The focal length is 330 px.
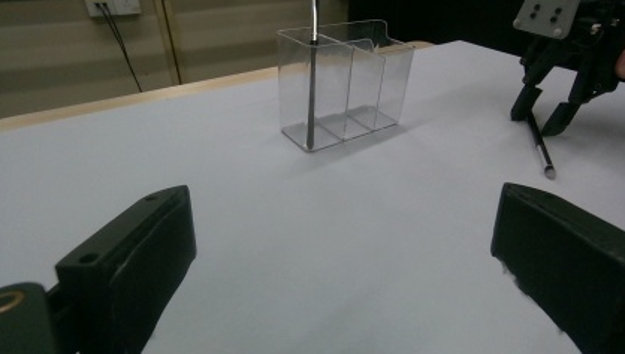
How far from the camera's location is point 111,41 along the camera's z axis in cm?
120.3

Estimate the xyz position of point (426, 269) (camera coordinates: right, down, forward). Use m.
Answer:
(0.074, 0.060, 0.209)

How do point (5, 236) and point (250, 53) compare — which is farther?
point (250, 53)

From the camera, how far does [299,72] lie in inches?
10.92

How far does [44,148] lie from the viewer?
1.012 ft

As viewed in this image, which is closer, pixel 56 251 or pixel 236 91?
pixel 56 251

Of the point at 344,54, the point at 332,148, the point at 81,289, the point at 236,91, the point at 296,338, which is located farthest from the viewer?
the point at 236,91

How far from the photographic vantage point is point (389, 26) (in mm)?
1474

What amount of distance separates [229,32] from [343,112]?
1.38 meters

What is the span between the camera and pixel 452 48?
634mm

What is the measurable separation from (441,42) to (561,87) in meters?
0.92

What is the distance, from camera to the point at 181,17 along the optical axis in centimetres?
133.0

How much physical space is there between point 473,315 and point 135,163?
291mm

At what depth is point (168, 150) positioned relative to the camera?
0.31 metres

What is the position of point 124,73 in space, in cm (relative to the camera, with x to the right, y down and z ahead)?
(-74.9, -41.2, 128.5)

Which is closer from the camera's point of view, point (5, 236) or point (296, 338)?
point (296, 338)

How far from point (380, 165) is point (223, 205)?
146mm

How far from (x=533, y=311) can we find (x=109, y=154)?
354 mm

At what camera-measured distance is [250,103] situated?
1.317 feet

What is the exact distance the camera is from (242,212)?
246mm

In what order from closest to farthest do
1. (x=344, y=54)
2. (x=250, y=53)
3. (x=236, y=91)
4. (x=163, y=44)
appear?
1. (x=344, y=54)
2. (x=236, y=91)
3. (x=163, y=44)
4. (x=250, y=53)

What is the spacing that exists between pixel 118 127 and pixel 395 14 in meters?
1.43

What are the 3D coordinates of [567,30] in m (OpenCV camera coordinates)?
(0.232, -0.133, 0.294)
